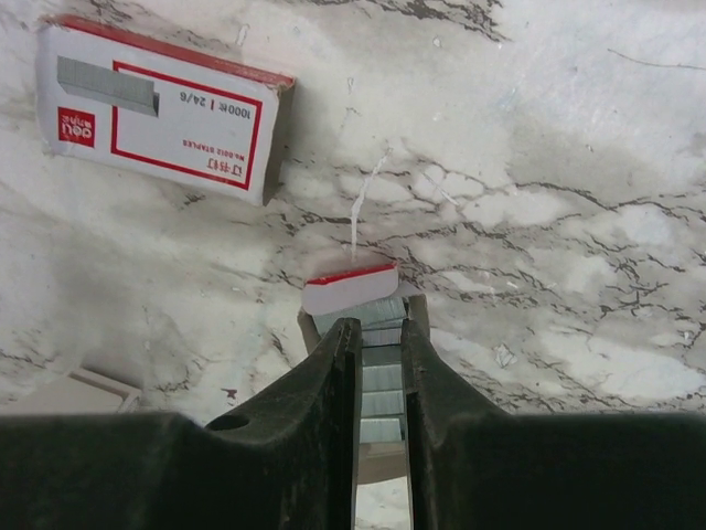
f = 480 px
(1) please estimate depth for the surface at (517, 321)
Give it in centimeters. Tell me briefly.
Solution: 18.1 cm.
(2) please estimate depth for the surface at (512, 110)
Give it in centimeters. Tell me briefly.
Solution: 14.9 cm.
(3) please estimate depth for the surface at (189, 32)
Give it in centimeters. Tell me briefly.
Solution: 14.9 cm.
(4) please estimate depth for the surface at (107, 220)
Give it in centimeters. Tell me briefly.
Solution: 17.8 cm.
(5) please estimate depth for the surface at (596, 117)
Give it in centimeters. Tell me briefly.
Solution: 14.8 cm.
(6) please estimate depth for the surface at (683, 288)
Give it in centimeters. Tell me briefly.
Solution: 16.9 cm.
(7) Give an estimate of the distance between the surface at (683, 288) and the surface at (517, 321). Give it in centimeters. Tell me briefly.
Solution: Around 6.3 cm.
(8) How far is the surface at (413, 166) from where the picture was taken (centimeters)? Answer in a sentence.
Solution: I'd say 16.0 cm.
